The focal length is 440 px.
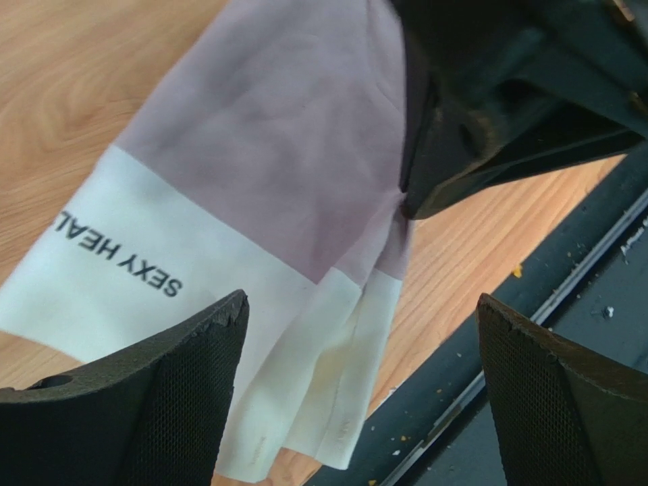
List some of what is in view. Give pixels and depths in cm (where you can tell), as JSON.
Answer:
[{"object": "underwear", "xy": [269, 121], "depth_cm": 19.5}, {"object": "band", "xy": [117, 258]}, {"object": "black rail", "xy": [634, 253], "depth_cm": 23.6}]

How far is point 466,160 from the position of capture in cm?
9.9

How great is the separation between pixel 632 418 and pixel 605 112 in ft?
0.170

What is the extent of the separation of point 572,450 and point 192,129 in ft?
0.564

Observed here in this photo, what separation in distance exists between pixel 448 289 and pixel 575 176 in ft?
0.332

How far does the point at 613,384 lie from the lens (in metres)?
0.072

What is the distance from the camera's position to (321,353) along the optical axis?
0.556 feet

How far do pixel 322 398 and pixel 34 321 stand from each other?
111mm

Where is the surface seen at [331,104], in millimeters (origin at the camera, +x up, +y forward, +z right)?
(63, 201, 4)

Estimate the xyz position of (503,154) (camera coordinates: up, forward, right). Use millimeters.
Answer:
(25, 121, 51)

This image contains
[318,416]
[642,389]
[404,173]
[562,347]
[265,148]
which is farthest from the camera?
[265,148]

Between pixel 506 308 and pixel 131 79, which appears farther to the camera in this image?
pixel 131 79

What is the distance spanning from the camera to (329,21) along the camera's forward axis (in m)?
0.203

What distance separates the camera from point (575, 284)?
0.238 m

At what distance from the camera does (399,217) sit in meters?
0.177

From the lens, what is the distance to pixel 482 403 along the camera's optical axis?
8.33 inches

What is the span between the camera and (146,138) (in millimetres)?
183

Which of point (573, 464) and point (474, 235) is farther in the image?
point (474, 235)
